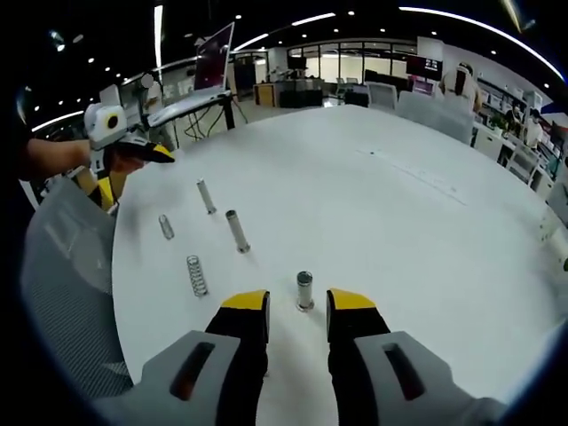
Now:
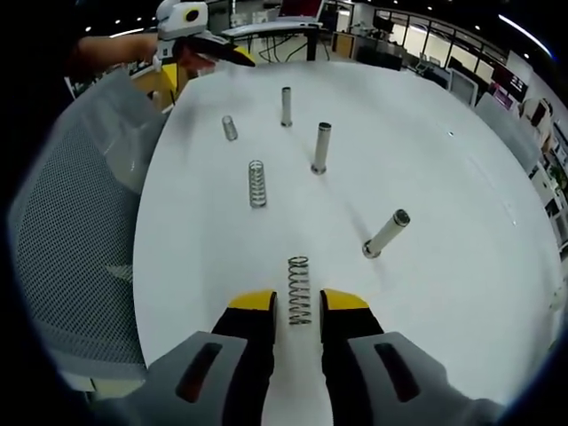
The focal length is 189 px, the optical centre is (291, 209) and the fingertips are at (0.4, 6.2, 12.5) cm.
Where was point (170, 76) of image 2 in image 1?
[106, 190]
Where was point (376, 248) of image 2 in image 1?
[307, 300]
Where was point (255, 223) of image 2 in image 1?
[201, 307]
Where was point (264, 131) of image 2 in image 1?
[194, 223]
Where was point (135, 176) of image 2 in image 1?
[102, 275]
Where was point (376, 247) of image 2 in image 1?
[306, 300]
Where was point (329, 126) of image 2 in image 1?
[235, 213]
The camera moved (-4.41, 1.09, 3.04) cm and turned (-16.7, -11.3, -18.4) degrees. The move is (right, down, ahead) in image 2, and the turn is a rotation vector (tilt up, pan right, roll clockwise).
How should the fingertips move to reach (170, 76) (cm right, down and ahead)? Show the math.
Same point in image 1: (106, 190)
Lens distortion: too large to triangulate
Estimated depth ≈ 14.9 cm
Right of the camera ≈ -14.6 cm
Down from the camera ≈ -16.1 cm
Offset = (right, down, depth) − fingertips = (-14.6, -16.1, 14.9) − (0.4, 6.2, 12.5) = (-15.0, -22.3, 2.4) cm
If I closed now, would that point be between the fingertips? no
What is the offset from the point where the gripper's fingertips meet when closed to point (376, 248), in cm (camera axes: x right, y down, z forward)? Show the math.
Same point in image 1: (307, 300)
Lens distortion: too large to triangulate
Estimated depth ≈ 13.7 cm
Right of the camera ≈ 6.7 cm
Down from the camera ≈ 3.0 cm
Offset = (right, down, depth) − fingertips = (6.7, 3.0, 13.7) − (0.4, 6.2, 12.5) = (6.3, -3.2, 1.2) cm
If I closed now, would that point be between the fingertips? no
